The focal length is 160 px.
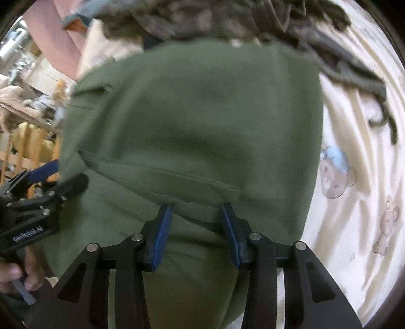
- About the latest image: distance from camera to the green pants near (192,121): 11.6 cm
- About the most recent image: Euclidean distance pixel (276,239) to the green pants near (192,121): 11.3 cm
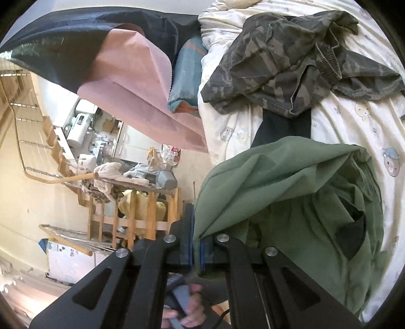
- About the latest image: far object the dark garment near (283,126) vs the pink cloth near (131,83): the pink cloth
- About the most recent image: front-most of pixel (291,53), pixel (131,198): pixel (291,53)
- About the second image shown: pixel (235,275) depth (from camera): 5.8 cm
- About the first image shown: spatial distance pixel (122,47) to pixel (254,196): 37.2 cm
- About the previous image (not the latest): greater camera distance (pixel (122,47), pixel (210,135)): pixel (122,47)
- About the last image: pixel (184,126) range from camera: 79.5 cm
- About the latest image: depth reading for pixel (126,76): 56.4 cm
